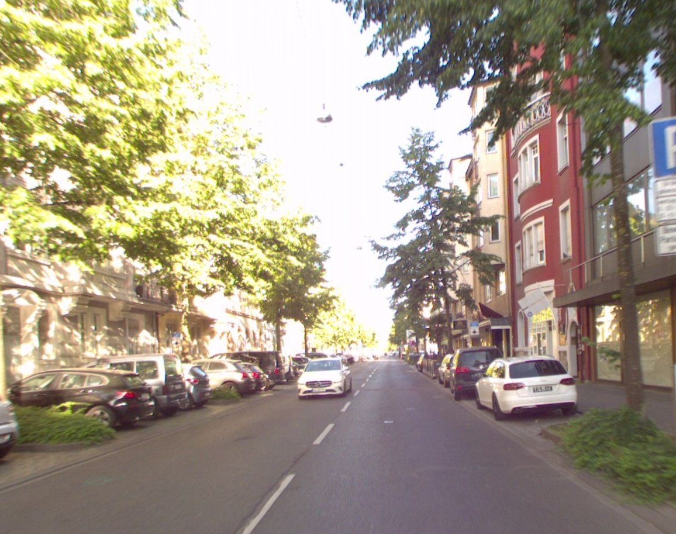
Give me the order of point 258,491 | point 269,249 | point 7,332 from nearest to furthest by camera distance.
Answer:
point 258,491, point 7,332, point 269,249

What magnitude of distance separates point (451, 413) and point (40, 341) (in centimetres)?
1602

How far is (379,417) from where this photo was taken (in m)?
13.4

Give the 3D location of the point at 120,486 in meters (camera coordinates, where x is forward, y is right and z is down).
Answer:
(7.12, -2.73, 2.76)

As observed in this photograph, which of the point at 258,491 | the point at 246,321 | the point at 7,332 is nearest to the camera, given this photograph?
the point at 258,491

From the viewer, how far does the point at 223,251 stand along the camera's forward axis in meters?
19.7

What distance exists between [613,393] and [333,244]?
1133 inches

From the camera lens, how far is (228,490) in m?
6.47

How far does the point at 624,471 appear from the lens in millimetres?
5794

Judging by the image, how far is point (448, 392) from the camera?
21.6 meters

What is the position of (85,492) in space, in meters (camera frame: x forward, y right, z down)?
(6.99, -3.09, 2.76)

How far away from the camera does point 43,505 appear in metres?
6.46

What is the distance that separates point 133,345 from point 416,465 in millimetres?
27430

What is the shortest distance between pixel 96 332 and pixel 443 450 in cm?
2103

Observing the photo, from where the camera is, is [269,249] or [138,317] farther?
[138,317]

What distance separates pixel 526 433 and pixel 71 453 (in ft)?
26.9

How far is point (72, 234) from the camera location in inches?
452

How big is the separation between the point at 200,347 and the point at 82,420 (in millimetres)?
27139

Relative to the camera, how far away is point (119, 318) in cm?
2683

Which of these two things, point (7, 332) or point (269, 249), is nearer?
point (7, 332)

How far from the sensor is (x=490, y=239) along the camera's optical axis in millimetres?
34554

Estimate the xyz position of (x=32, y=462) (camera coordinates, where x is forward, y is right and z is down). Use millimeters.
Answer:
(9488, -4993, 3222)

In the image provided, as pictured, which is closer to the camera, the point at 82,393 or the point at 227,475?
the point at 227,475
